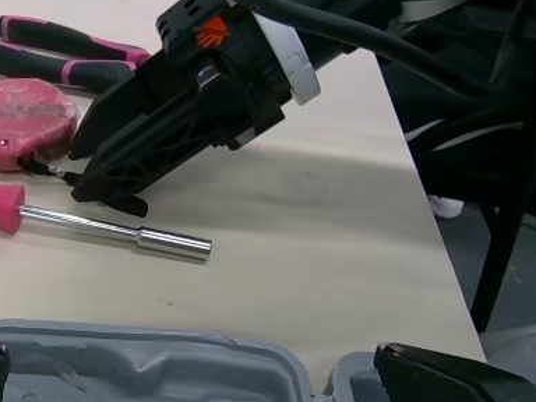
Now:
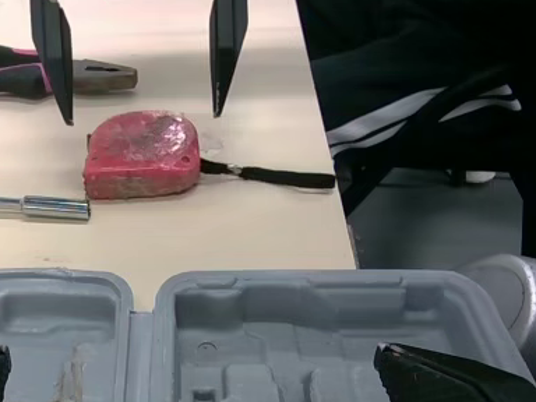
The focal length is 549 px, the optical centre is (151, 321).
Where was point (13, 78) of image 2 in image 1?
[97, 74]
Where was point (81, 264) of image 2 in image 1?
[210, 314]
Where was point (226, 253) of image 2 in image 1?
[359, 318]
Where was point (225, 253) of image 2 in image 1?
[357, 318]
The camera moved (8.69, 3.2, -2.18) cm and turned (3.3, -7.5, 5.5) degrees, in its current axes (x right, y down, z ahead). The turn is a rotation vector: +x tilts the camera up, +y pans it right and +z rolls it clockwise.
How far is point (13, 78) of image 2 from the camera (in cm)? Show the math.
Same point in image 1: (97, 74)
Lens distortion: small
Without the rotation = (97, 74) rotated by (-3.3, 7.5, -5.5) degrees = (148, 115)
Parallax in x = 148 - 13 = 135 px
Pixels from centre = 148 - 151 = -3 px
Depth = (focal length * move right - pixels from centre * move ahead) / parallax = (549 * 8.69 - (-3) * (-2.18)) / 135 = (4770.81 - 6.54) / 135 = 4764.27 / 135 = 35.3 cm
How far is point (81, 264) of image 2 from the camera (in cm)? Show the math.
Same point in image 1: (210, 314)
Lens distortion: small
Without the rotation = (210, 314) rotated by (-3.3, 7.5, -5.5) degrees = (285, 337)
Parallax in x = 285 - 81 = 204 px
Pixels from centre = 285 - 151 = 134 px
Depth = (focal length * move right - pixels from centre * move ahead) / parallax = (549 * 8.69 - 134 * (-2.18)) / 204 = (4770.81 - (-292.12)) / 204 = 5062.93 / 204 = 24.8 cm
